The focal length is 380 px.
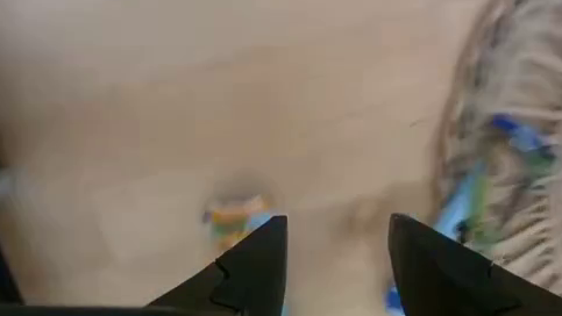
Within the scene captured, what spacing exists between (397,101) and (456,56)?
4.2 cm

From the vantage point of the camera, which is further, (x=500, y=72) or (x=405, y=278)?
(x=500, y=72)

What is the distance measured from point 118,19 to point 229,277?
0.579ft

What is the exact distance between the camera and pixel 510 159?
0.219 m

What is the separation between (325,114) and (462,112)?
0.080 m

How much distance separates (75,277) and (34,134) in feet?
0.277

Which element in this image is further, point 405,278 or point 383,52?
point 383,52

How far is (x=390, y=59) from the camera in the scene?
0.210 meters

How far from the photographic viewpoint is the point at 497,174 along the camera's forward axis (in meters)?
0.220

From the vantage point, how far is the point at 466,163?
218 mm

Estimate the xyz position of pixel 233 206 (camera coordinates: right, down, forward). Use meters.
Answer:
(-0.027, 0.028, 0.218)

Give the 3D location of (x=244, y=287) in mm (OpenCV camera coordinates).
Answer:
(-6, 22, 64)

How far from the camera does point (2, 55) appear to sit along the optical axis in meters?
0.197

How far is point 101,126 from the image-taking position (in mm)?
206

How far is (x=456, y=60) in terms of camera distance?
0.212 meters

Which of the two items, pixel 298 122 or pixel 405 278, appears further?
pixel 298 122

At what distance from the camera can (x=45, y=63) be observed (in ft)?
0.653

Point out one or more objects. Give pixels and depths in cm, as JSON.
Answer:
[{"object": "table", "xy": [149, 202], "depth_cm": 21.5}]
